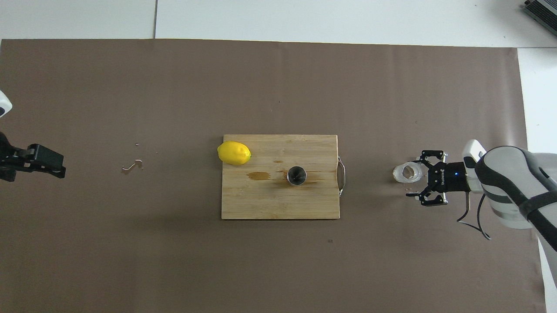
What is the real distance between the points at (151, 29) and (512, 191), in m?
1.016
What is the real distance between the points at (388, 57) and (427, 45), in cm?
13.1
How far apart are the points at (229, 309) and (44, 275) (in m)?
0.517
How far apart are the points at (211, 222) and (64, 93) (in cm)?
59.2
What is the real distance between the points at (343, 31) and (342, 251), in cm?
67.2
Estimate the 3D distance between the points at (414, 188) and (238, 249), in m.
0.542
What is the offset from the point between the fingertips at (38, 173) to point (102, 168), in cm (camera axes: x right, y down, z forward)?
-5.8, 0.3, 30.3
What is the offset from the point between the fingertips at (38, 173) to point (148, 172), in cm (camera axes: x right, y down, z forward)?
7.5, 1.6, 30.2
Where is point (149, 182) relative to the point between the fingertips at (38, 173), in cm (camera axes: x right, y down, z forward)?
8.0, 4.3, 29.9
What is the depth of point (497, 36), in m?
0.939
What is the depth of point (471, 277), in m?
0.845
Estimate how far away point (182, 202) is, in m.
0.857
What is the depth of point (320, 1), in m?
0.961
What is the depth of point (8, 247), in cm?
82.4
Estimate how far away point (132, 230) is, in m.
0.841
